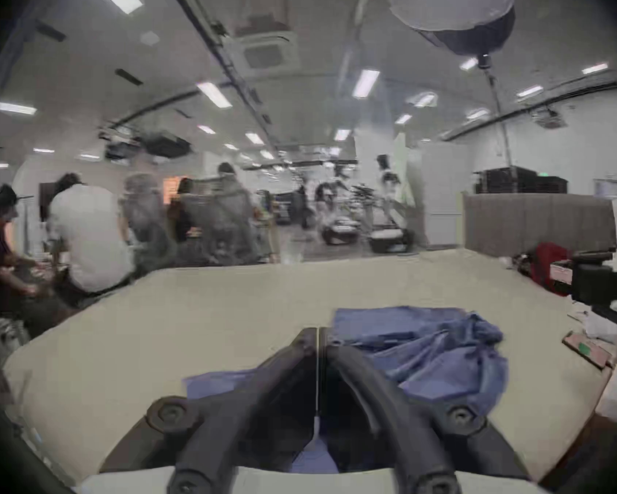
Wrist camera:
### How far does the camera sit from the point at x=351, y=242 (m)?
3.890 metres.

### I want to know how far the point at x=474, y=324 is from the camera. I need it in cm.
32.9 centimetres.

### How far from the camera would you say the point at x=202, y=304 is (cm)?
65.3 centimetres.

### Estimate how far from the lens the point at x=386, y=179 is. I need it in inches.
111.8 inches.

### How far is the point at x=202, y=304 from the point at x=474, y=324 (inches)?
31.2 inches.

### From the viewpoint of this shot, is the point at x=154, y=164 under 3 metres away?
No.

